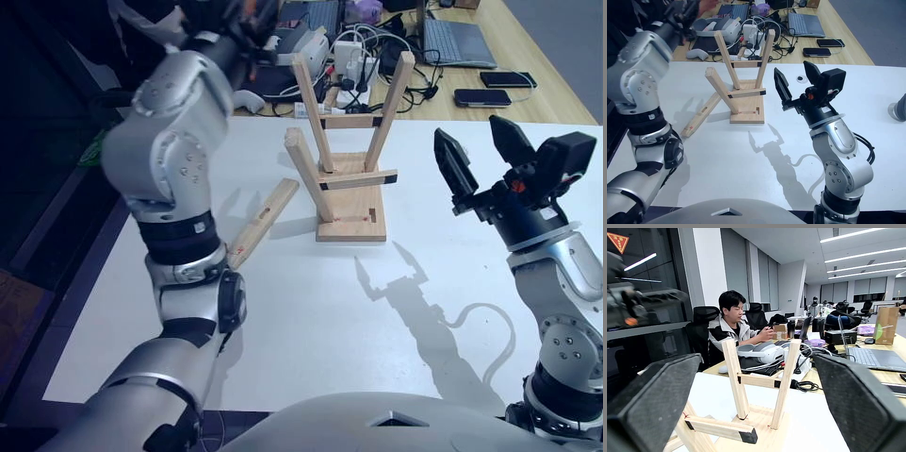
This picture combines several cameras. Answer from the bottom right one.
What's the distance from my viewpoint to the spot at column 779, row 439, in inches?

approximately 12.3 inches

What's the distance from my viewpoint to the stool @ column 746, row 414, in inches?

approximately 16.0 inches

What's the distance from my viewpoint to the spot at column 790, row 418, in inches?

approximately 15.8 inches

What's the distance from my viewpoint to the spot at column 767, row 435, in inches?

approximately 12.8 inches

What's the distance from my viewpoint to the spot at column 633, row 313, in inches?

approximately 8.5 inches

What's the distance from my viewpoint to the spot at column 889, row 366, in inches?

approximately 26.0 inches

